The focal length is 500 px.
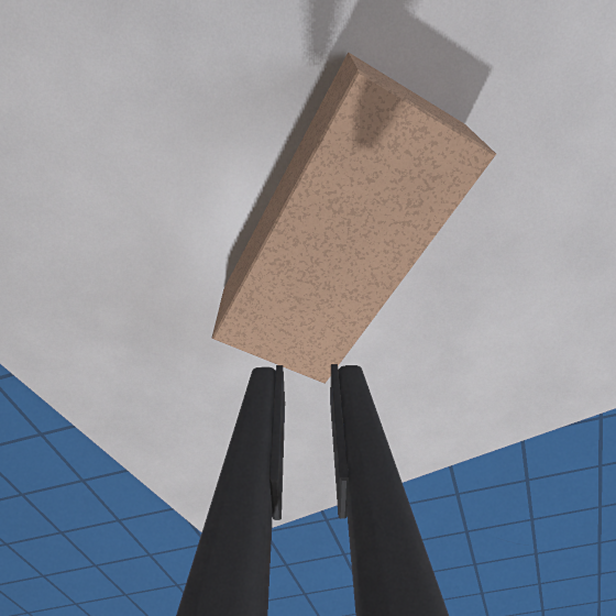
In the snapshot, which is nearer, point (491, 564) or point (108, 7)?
point (108, 7)

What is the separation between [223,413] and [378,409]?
0.09 metres

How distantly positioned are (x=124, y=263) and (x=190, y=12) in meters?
0.11

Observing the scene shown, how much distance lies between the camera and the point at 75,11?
0.18m

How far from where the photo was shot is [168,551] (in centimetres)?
37.6

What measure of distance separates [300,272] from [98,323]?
0.406 ft

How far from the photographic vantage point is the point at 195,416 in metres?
0.29

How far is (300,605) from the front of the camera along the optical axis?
16.68 inches

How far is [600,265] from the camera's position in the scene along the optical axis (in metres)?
0.24

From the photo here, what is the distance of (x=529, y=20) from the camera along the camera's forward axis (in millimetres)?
183

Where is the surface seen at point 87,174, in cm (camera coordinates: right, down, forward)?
(-9.4, -5.7, 21.3)

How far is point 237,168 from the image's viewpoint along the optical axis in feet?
0.70

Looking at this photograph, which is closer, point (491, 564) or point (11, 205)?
point (11, 205)

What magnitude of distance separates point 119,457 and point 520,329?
24.9 cm

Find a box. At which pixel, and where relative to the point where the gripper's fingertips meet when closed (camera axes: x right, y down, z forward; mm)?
(347, 221), offset (14, -50, 60)

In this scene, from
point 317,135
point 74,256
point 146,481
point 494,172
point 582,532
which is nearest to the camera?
point 317,135

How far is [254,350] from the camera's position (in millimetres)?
215

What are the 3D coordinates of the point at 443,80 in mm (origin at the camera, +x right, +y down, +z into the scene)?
(52, -88, 194)
